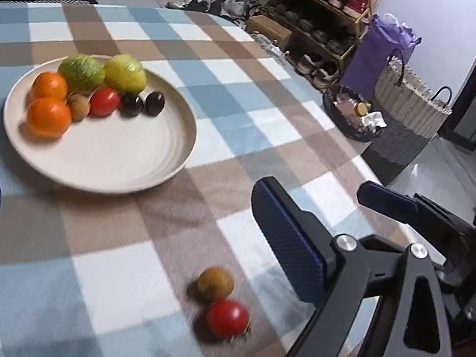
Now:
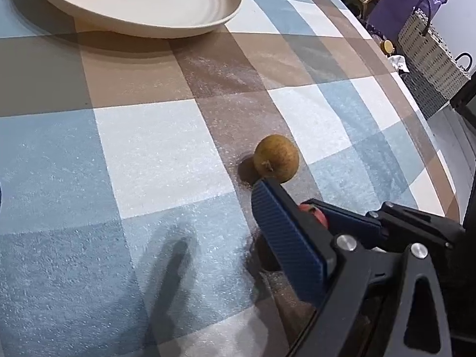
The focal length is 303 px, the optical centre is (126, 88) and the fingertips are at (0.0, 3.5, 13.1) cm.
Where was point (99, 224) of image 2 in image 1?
[81, 339]
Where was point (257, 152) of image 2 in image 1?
[200, 279]
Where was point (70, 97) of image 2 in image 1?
[54, 248]
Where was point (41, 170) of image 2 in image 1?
[36, 305]
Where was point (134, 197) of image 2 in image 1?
[105, 320]
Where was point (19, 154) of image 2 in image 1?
[20, 293]
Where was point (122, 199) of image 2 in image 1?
[97, 322]
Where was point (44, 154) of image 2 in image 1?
[37, 294]
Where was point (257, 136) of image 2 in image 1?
[202, 265]
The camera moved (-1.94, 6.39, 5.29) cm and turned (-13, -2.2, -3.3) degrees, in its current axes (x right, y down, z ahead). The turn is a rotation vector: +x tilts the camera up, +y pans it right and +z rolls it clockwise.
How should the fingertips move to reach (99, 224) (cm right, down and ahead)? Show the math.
Match in image 1: (81, 339)
Lens distortion: too large to triangulate
Depth ≈ 12.7 cm
Right of the camera ≈ -1.2 cm
Down from the camera ≈ 6.2 cm
From the fingertips = (right, down, depth) - fingertips = (-1.2, 6.2, 12.7) - (0.0, 3.5, 13.1) = (-1.2, 2.7, -0.4) cm
Between the fingers? no
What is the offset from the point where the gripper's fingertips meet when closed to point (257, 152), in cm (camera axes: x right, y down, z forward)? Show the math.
Match in image 1: (200, 279)
Lens distortion: significant, but it mostly cancels in the depth
Without the rotation = (200, 279) rotated by (13, 2.2, 3.3) degrees = (196, 199)
Disparity in x = 196 - 257 = -61 px
Pixels from centre = 196 - 126 = 70 px
Depth = (focal length · move right - pixels from centre · move ahead) / disparity = (303 · (-1.94) - 70 · 5.29) / (-61) = (-587.82 - 370.3) / (-61) = -958.12 / (-61) = 15.7 cm
Right of the camera ≈ 7.5 cm
Down from the camera ≈ 3.6 cm
From the fingertips = (right, down, depth) - fingertips = (7.5, 3.6, 15.7) - (0.0, 3.5, 13.1) = (7.5, 0.1, 2.6) cm
Between the fingers? no
